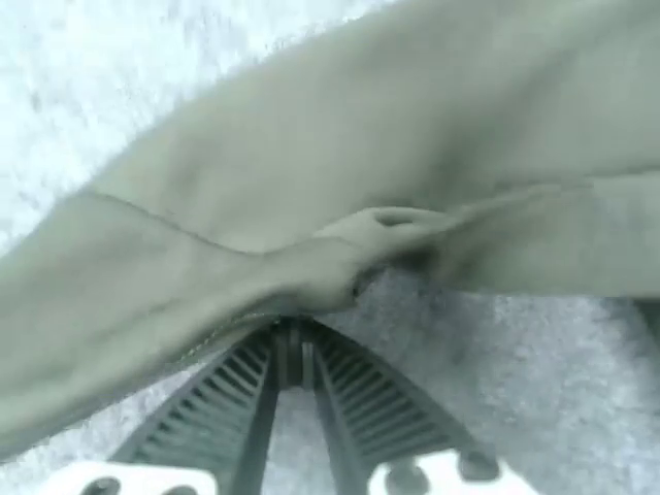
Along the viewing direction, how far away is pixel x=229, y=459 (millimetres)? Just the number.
85

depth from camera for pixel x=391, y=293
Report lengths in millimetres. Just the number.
151

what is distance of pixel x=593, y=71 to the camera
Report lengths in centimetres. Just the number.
16.1

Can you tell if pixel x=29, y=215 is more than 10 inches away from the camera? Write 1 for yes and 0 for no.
0

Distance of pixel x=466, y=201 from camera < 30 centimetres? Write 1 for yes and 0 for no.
1

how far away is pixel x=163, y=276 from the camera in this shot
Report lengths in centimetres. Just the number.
14.4

